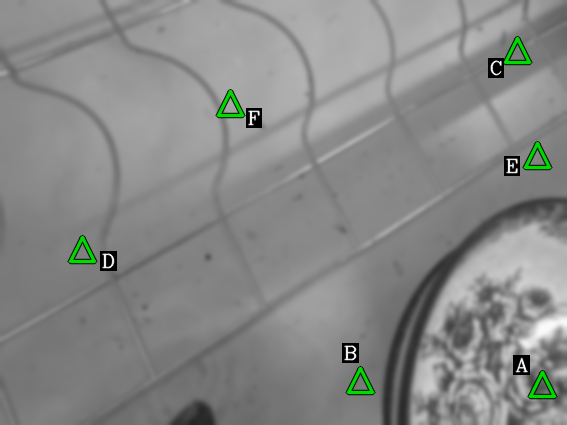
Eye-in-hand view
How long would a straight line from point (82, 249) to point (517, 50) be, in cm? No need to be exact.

22 cm

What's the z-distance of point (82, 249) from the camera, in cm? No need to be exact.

22 cm

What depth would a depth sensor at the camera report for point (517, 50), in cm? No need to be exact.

22 cm

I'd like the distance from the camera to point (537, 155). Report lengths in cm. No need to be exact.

21 cm

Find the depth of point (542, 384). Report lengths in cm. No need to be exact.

17 cm

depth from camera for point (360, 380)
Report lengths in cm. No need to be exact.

20 cm

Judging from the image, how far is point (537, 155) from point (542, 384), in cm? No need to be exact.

11 cm

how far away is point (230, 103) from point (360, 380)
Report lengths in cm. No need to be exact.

13 cm

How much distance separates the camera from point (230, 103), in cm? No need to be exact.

23 cm

